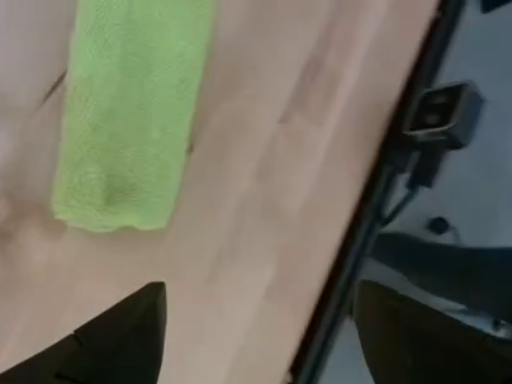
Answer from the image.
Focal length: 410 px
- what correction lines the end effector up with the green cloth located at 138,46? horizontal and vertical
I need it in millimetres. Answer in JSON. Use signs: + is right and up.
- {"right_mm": -59, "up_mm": 76}
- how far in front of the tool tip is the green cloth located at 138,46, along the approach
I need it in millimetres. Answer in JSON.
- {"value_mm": 165}
